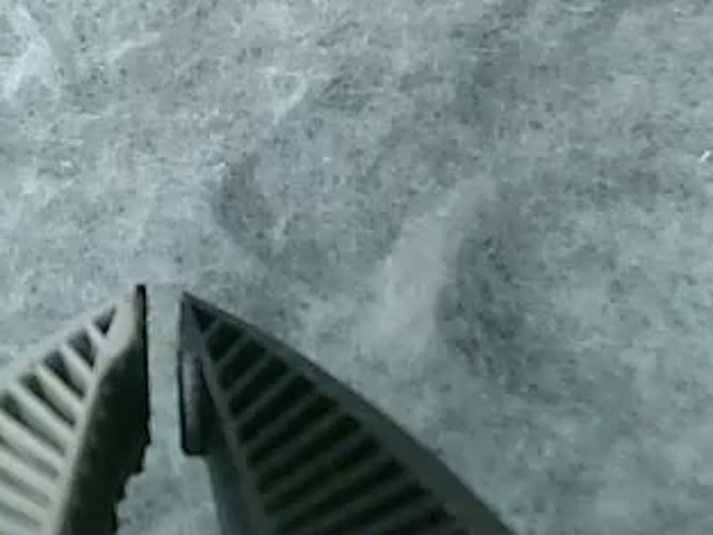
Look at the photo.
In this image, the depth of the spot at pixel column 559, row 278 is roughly 15.8 centimetres.
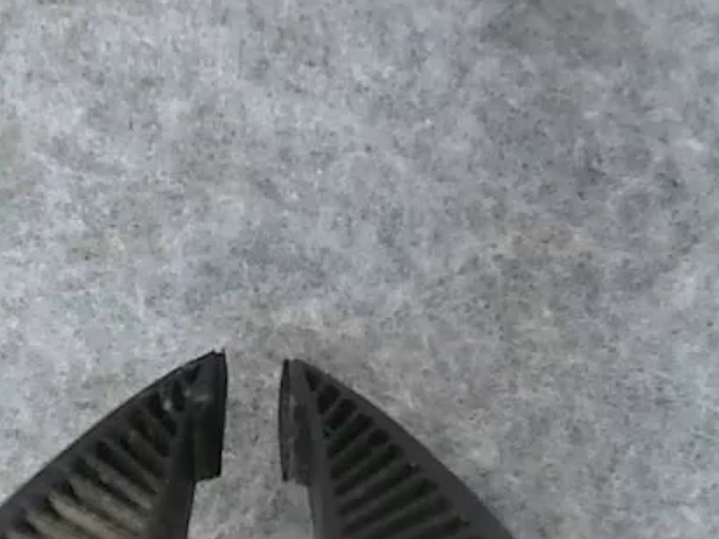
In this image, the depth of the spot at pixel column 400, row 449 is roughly 10.9 centimetres.
